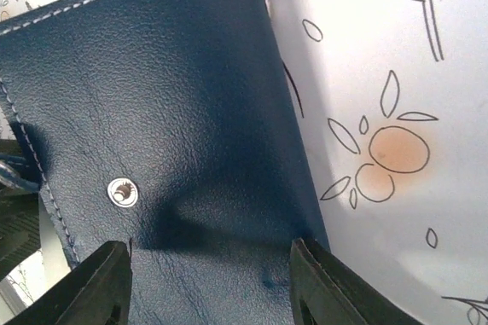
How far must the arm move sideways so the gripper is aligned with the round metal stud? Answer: 2.5 centimetres left
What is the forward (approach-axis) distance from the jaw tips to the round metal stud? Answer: Approximately 1.0 centimetres
